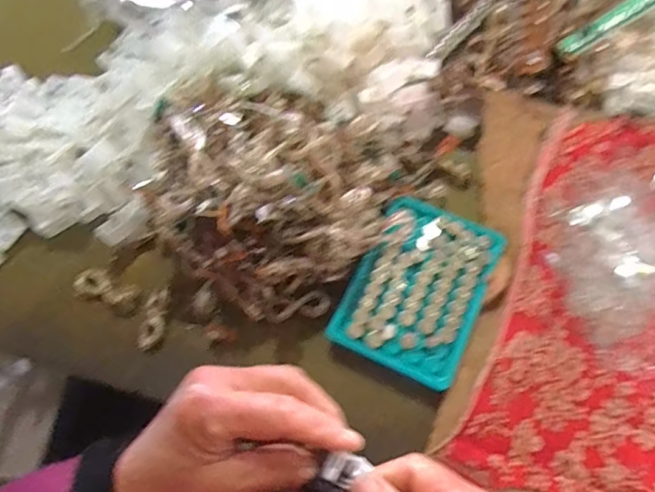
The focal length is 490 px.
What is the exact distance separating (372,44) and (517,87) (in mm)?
130

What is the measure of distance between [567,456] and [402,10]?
1.176ft

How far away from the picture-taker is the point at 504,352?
1.138 feet

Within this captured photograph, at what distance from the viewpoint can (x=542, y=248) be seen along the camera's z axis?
1.233 feet

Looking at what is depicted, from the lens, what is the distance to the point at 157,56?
437mm

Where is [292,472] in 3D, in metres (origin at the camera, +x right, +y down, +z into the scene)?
(-0.019, 0.126, 0.271)

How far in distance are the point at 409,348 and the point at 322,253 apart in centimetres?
9.4

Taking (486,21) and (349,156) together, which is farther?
(486,21)

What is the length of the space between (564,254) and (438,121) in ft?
0.527

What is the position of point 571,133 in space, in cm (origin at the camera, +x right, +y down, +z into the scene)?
(21.0, -9.6, 40.2)

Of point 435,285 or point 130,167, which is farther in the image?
point 130,167

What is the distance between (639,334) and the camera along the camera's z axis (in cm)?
34.8

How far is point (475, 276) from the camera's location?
365mm

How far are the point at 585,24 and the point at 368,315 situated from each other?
303 millimetres

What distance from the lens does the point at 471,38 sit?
1.330 ft

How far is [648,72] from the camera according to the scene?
424mm

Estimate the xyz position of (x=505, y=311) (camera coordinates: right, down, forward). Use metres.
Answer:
(0.135, 0.049, 0.356)

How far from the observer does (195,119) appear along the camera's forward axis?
36.6 centimetres

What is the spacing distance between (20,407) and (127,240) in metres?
0.886

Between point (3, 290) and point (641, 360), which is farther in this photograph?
point (3, 290)

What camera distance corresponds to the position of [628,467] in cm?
31.2
